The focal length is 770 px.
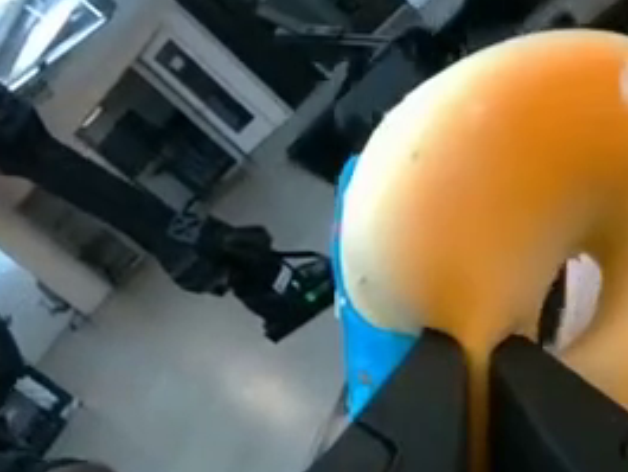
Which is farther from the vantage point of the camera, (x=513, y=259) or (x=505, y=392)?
(x=513, y=259)

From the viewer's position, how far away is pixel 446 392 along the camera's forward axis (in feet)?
0.270

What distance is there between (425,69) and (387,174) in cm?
8.9

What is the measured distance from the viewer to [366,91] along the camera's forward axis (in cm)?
20.5

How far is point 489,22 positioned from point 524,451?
0.142 meters

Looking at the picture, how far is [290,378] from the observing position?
10.992 ft

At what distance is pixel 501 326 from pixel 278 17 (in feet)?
1.954

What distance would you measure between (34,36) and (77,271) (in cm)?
139.0

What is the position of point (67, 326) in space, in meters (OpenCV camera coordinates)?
(-1.397, 0.515, 4.554)

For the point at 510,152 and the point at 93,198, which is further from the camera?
the point at 93,198

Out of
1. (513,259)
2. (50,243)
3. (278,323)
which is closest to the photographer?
(513,259)

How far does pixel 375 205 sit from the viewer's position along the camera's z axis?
111 mm

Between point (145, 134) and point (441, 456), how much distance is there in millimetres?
4952

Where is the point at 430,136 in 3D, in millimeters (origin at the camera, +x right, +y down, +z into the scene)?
(17, -15, 110)

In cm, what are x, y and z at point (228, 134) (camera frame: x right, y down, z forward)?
(-52.5, -64.4, 491.0)

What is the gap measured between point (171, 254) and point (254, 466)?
2.348 metres

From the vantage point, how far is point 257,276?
859mm

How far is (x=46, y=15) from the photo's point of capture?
4622mm

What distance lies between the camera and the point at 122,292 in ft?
15.527

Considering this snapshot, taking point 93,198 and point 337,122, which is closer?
point 337,122

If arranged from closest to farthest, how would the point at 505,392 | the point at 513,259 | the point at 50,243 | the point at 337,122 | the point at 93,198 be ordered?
the point at 505,392, the point at 513,259, the point at 337,122, the point at 93,198, the point at 50,243

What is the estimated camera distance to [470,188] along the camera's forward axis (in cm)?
10.6

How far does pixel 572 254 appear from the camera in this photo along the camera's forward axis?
0.365ft
